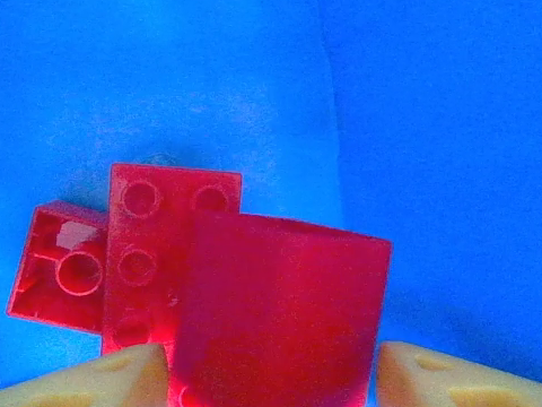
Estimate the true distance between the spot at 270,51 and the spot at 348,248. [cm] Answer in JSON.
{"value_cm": 9.4}

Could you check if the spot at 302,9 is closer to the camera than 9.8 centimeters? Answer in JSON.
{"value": false}

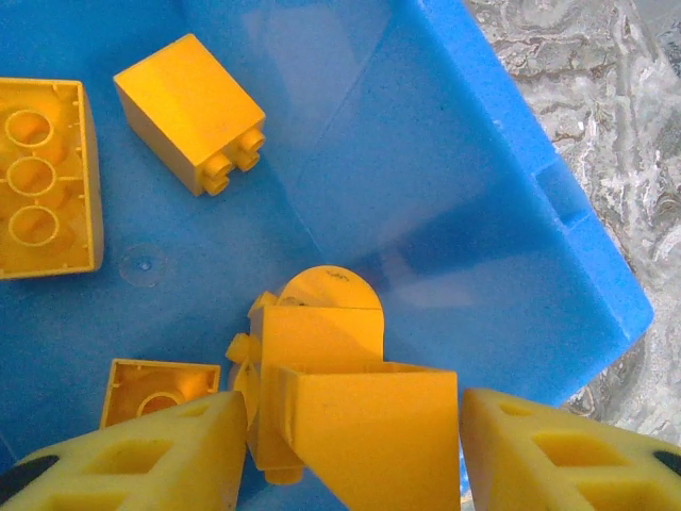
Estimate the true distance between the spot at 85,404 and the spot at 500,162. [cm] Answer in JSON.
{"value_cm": 15.0}

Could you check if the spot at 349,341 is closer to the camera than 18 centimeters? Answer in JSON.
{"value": true}

